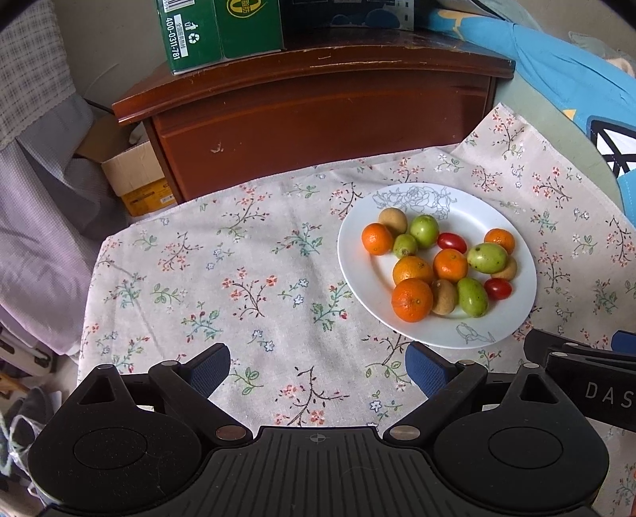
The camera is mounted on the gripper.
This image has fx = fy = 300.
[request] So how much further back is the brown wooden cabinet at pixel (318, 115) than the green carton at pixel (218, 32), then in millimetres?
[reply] 110 mm
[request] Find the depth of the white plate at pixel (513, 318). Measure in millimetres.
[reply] 220 mm
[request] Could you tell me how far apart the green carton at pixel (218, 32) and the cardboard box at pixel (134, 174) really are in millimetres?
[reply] 300 mm
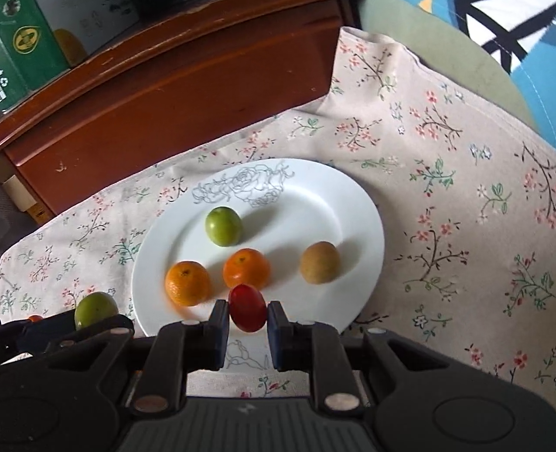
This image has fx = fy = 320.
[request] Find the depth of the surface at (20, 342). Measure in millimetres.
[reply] 137 mm
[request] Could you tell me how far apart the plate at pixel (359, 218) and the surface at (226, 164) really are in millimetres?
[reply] 173 mm
